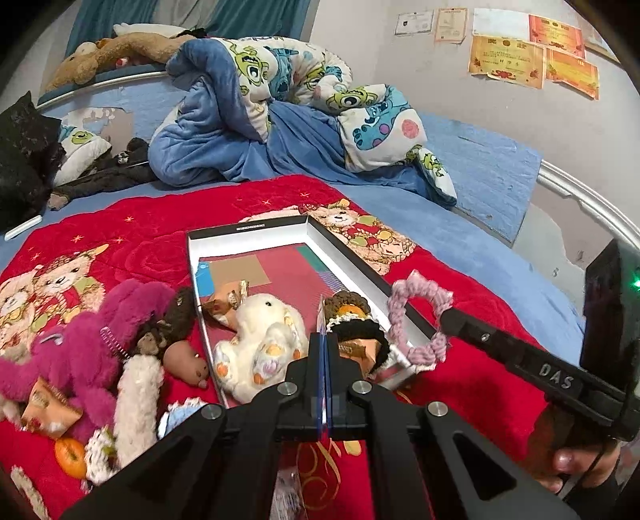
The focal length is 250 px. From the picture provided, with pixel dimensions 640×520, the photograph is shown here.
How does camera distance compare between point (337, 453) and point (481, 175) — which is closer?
point (337, 453)

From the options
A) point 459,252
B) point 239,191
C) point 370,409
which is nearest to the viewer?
point 370,409

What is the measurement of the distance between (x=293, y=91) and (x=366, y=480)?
1261 millimetres

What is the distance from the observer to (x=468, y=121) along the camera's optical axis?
765 mm

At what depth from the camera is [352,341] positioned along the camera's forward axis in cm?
20.0

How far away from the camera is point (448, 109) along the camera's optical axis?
0.825 meters

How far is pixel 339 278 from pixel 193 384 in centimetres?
22.8

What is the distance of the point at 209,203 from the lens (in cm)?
51.2

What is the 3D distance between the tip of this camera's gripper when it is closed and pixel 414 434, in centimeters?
7.7

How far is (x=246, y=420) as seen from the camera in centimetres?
6.1

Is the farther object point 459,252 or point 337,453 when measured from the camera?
point 459,252

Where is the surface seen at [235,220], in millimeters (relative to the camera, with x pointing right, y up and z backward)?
(-172, 111, -471)

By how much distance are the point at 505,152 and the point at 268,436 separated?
110.7 centimetres

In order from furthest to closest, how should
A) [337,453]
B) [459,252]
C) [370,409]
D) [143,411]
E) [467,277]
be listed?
[459,252] > [467,277] > [337,453] > [143,411] > [370,409]

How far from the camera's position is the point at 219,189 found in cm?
58.3

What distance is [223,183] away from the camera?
0.700m

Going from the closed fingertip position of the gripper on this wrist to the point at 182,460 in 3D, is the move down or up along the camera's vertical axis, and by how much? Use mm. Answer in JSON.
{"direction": "down", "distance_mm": 18}

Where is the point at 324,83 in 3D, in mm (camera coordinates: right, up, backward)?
(19, 844, -836)

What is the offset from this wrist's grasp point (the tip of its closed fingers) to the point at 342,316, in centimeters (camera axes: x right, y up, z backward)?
(2.0, -0.3, -8.8)

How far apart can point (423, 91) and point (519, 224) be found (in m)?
0.794

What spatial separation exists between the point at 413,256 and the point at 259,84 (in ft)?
2.343

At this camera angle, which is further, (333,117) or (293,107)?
(333,117)

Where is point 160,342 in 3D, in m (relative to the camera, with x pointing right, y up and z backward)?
(-0.144, -0.061, -0.181)

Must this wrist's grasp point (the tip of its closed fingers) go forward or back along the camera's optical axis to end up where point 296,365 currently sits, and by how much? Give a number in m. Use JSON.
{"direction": "back", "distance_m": 0.034}

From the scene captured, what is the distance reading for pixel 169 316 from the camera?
0.211 m

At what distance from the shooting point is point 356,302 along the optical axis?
25.3 cm

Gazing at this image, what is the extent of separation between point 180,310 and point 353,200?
57.8 centimetres
